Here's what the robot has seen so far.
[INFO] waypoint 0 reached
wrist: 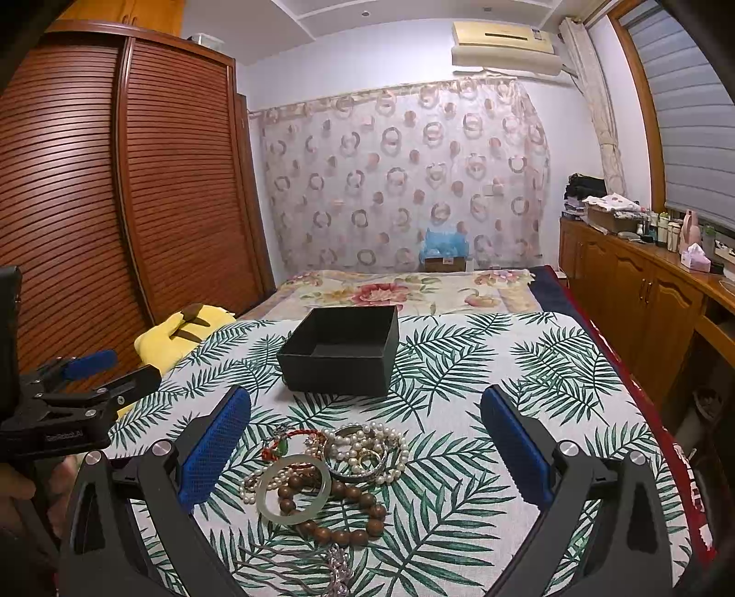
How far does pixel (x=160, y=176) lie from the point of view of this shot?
It's roughly 77 cm from the lens.

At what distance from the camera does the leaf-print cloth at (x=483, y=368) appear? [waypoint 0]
The leaf-print cloth at (x=483, y=368) sits about 33 cm away.

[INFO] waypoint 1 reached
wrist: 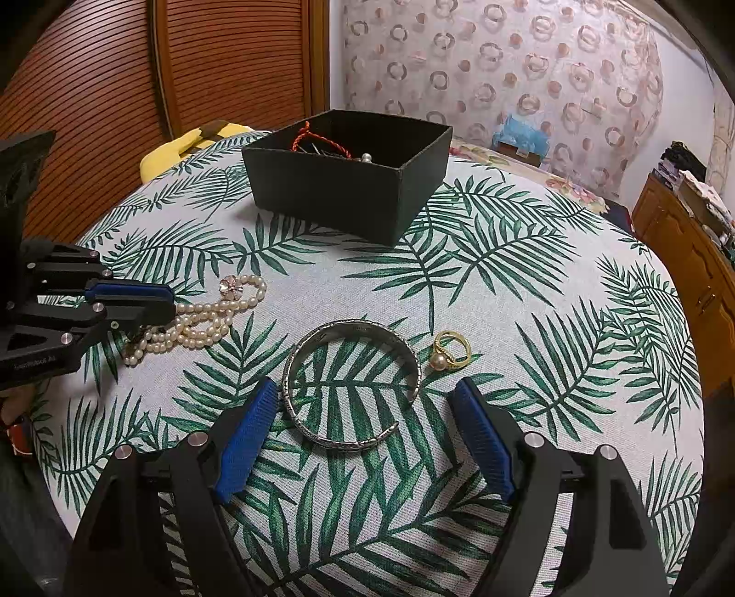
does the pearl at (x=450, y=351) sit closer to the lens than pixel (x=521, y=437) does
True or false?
false

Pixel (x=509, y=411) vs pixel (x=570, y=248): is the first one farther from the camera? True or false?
false

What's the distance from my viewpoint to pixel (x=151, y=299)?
Roughly 12 cm.

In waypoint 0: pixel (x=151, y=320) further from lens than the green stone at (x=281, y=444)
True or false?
true

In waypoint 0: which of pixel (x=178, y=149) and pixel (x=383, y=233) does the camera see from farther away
Pixel (x=383, y=233), it's more distant.

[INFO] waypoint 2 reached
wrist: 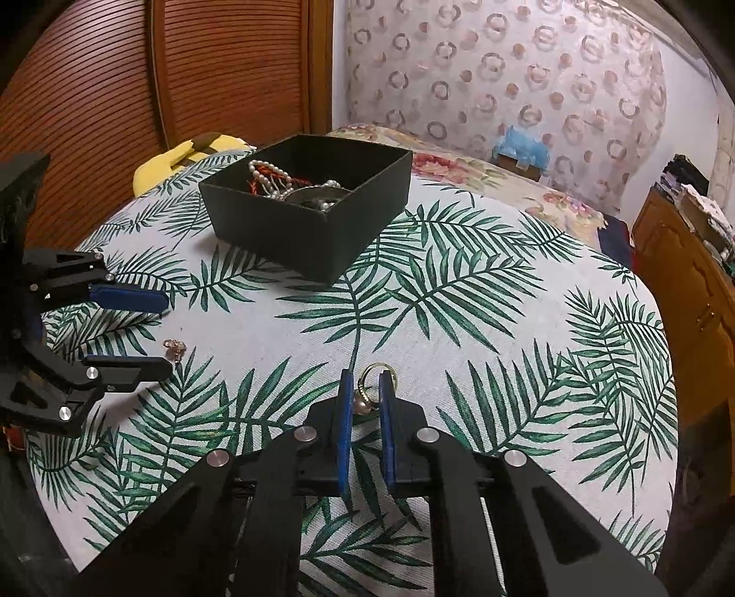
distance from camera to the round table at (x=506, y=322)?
Roughly 17 cm from the viewpoint.

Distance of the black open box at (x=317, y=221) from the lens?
It's about 15 cm away.

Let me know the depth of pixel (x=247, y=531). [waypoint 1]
Around 8 cm.

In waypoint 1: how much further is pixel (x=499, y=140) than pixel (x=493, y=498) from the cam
Roughly 137 cm farther from the camera.

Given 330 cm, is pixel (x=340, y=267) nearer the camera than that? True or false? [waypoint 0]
true

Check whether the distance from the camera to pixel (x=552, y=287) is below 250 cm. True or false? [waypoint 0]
true

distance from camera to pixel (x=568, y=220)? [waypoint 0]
Approximately 166 cm.

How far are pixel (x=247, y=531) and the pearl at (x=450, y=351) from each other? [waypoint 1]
roughly 13 cm

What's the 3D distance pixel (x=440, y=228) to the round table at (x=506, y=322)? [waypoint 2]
Estimated: 10 cm.

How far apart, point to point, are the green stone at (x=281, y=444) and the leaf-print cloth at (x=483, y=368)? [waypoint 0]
25 cm

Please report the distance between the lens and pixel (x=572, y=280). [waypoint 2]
20 cm from the camera.

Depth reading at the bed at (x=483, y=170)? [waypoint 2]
Roughly 104 cm.

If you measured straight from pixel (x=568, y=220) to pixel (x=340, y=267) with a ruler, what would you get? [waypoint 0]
About 191 cm apart.

